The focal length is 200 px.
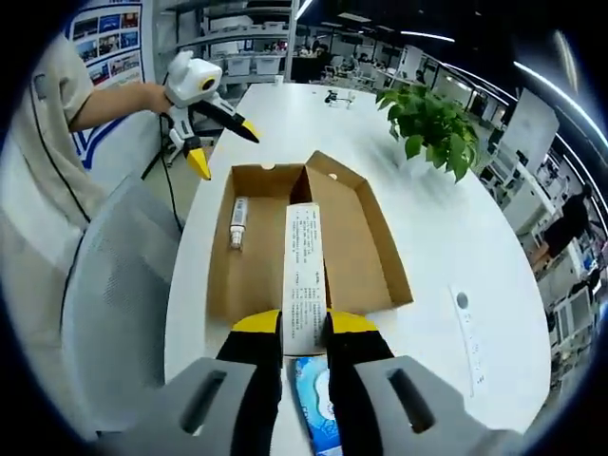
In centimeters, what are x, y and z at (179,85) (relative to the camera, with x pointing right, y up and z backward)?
(-17.7, 19.6, -18.9)

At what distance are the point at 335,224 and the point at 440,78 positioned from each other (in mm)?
7074

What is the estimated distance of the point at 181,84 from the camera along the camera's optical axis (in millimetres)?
189

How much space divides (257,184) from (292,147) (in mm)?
257

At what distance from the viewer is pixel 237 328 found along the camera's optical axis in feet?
0.286

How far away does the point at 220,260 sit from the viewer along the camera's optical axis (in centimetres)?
28.5

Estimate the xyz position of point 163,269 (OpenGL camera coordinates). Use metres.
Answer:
(-0.293, -0.093, -0.334)

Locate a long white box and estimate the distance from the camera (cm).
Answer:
(305, 276), 12.9 cm

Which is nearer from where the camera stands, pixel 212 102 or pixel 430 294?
pixel 212 102

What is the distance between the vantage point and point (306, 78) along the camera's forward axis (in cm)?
220.8

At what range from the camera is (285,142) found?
624mm

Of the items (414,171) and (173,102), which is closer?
(173,102)

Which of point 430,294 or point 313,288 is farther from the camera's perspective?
point 430,294

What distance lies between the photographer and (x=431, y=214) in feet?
1.598

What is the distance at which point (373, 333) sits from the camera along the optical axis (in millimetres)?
80

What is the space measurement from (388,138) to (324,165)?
1.793 ft

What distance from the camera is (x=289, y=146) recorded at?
2.004 feet

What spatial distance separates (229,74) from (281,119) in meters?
1.759
